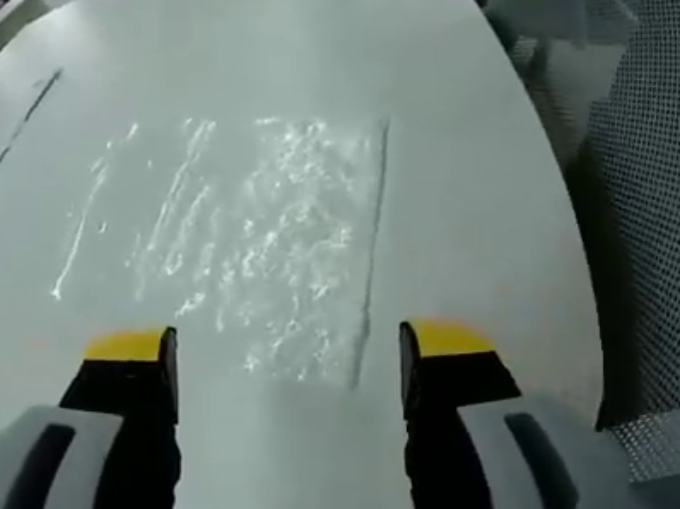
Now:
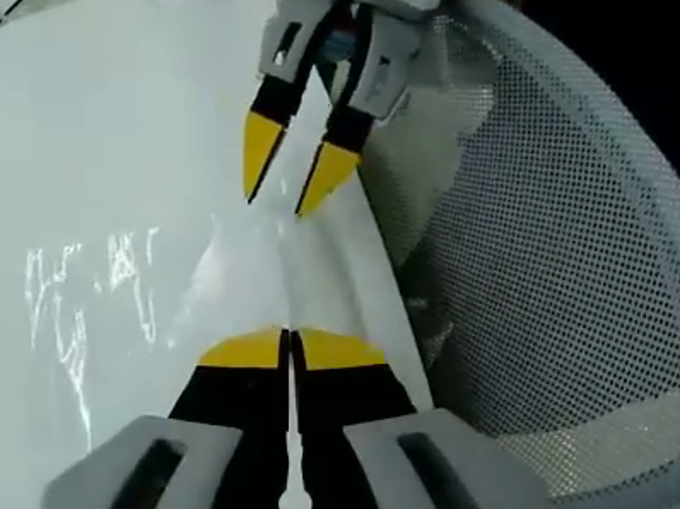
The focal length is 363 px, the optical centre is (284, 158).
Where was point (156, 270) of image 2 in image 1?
[278, 160]
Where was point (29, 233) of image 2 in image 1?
[141, 128]
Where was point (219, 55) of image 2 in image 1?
out of view
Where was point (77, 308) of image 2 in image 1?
[179, 198]
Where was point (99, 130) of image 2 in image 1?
[229, 38]
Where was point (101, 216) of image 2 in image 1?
[223, 109]
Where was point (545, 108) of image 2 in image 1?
out of view
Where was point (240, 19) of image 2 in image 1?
out of view
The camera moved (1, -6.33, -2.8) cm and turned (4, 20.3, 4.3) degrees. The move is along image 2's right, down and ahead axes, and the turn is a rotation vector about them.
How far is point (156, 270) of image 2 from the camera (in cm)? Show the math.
Match in image 1: (278, 160)
Lens distortion: too large to triangulate
Depth by eye ≈ 24.9 cm
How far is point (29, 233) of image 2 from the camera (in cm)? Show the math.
Match in image 1: (141, 128)
Lens distortion: too large to triangulate
Depth by eye ≈ 26.9 cm
